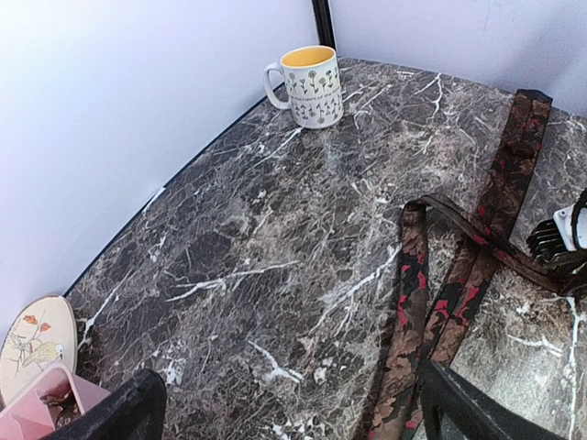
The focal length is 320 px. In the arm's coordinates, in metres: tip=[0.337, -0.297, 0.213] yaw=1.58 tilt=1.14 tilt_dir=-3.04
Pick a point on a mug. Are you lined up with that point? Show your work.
Mug: pixel (308, 69)
Spot straight below the gripper: (335, 423)
Offset right in the image ≈ 0.017 m, after correcting for the viewing angle (in raw pixels, the point is left of the landing spot)
Offset up in the image ≈ 0.414 m
Image right, in the arm's axes = (cos(yaw), sin(yaw)) = (cos(1.58), sin(1.58)) = (-0.009, 1.000)
Image up, in the arm's axes = (-sin(yaw), cos(yaw)) = (-1.000, -0.009)
Move = offset right × image right + offset up × image up = 0.017 × (-0.009, 1.000) + 0.414 × (-1.000, -0.009) = (-0.414, 0.013) m
Target = tip + move = (0.337, -0.297) + (-0.414, 0.013) = (-0.077, -0.284) m
Distance to move = √((-0.414)² + 0.013²) = 0.414 m
Lined up (within 0.02 m)? 0.414 ≥ 0.02, so no
